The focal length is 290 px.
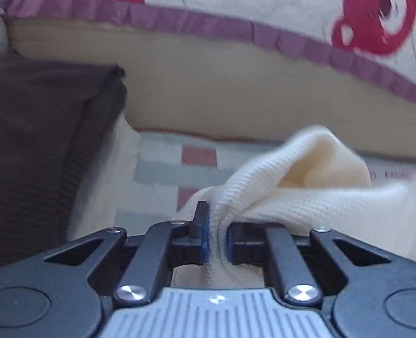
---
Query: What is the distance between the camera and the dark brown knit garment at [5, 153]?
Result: 27.4 cm
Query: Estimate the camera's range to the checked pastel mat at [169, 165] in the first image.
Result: 55.6 cm
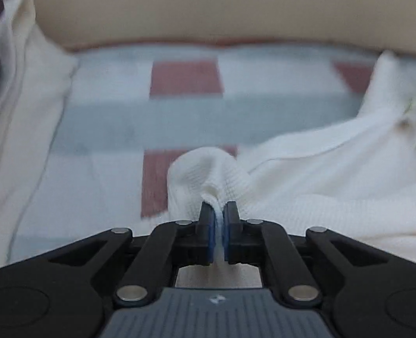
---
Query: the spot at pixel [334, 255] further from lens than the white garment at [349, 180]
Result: nope
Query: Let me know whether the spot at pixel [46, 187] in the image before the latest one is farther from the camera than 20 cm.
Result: yep
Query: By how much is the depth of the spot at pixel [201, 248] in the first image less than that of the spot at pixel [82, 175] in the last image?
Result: 10.0 cm
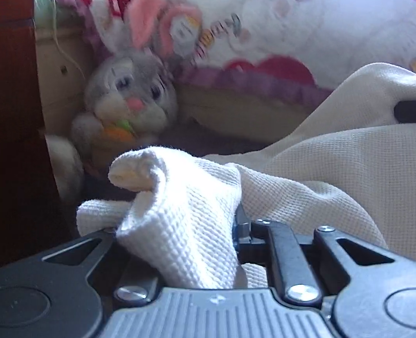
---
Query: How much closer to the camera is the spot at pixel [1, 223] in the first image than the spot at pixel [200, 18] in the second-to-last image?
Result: 8.5 cm
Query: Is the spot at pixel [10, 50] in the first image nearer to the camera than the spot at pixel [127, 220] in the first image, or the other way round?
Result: the spot at pixel [127, 220] in the first image
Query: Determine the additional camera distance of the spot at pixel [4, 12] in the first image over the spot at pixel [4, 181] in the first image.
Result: 18.8 cm
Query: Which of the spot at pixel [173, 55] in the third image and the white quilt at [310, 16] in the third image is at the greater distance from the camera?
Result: the spot at pixel [173, 55] in the third image
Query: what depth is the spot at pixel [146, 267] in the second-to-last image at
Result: 7.4 cm
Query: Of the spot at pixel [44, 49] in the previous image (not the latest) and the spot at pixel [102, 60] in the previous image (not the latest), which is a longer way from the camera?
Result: the spot at pixel [102, 60] in the previous image (not the latest)
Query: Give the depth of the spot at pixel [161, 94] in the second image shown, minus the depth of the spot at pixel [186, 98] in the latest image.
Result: -44.0 cm
